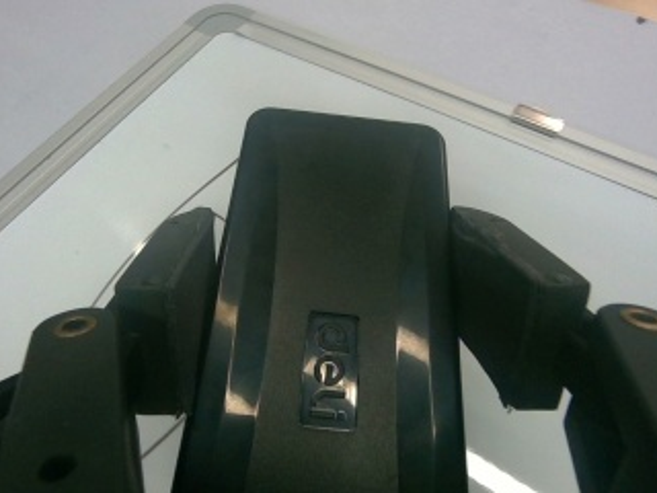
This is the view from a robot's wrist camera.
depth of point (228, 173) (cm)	16.8
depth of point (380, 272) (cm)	8.4
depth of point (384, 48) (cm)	22.1
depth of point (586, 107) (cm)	20.4
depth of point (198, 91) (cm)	18.9
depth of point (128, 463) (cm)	4.5
